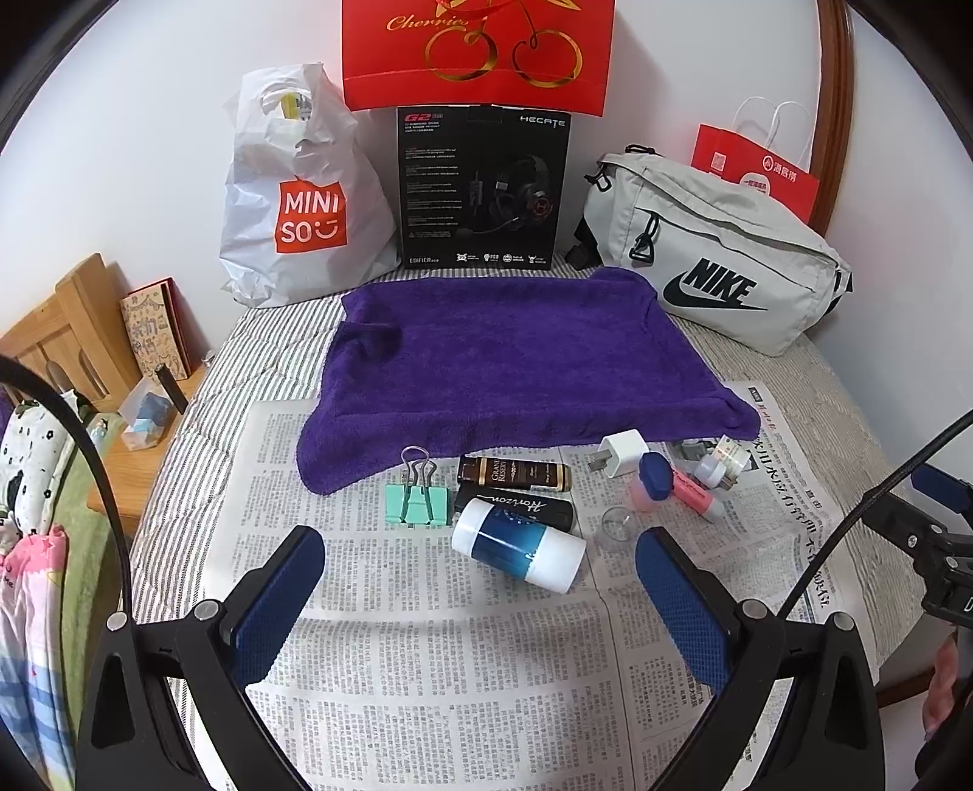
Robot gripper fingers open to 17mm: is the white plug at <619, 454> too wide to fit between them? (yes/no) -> yes
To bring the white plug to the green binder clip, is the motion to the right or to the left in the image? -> left
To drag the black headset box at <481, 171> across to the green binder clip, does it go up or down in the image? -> down
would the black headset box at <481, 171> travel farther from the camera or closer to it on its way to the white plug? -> closer
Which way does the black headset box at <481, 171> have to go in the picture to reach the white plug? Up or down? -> down
